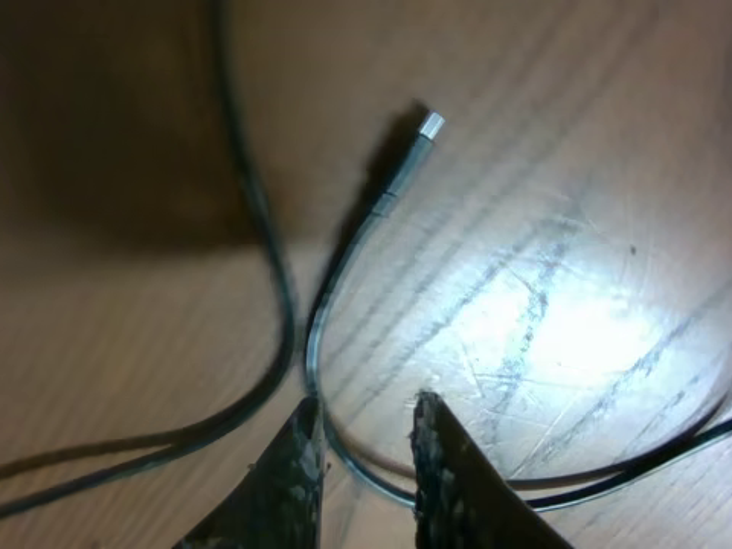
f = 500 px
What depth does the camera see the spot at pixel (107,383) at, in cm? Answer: 15.8 centimeters
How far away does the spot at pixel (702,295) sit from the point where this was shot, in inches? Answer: 6.3 inches
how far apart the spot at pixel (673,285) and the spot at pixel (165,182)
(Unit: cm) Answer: 16.0 centimeters
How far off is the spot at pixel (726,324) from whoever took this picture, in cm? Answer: 16.4 centimeters
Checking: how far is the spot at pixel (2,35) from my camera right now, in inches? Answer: 5.0 inches
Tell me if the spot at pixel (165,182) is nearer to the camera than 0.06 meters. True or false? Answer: false
